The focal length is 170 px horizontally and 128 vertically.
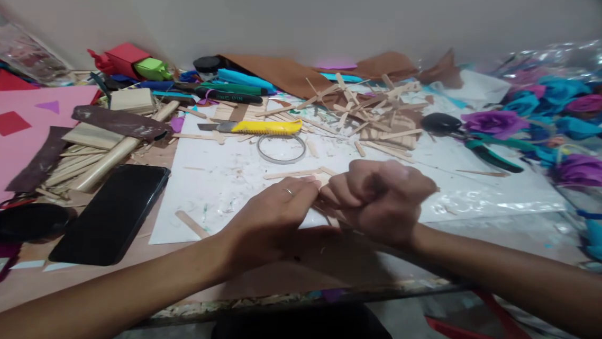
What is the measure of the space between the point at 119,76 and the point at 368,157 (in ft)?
1.881

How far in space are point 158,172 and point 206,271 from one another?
0.190 meters

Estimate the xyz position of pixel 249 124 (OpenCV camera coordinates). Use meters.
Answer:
(-0.089, -0.101, 0.281)

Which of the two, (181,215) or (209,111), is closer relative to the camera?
(181,215)

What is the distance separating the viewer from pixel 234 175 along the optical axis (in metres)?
0.253

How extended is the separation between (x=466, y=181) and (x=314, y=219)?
26.6cm

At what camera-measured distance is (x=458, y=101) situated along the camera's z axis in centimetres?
40.3

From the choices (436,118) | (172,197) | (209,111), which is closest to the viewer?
(172,197)

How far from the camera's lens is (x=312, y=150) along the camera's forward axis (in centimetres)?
29.2

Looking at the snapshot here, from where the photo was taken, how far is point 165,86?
319 millimetres

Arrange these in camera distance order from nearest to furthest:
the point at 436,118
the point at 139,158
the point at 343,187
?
the point at 343,187 → the point at 139,158 → the point at 436,118

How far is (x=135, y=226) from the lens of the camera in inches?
7.61

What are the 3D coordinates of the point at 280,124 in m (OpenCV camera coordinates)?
(-0.036, -0.100, 0.282)

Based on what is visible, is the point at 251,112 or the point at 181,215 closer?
the point at 181,215

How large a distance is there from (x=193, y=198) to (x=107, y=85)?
1.276ft

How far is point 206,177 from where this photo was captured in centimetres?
24.5

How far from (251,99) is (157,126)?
171mm

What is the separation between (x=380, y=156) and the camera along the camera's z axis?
0.307 m

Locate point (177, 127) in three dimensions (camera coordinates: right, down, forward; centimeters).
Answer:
(-22.3, -10.2, 28.7)

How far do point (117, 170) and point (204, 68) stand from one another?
29.8 centimetres

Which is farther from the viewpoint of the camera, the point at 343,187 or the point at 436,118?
the point at 436,118

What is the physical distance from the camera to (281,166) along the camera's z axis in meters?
0.270

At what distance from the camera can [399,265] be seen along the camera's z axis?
0.215 metres
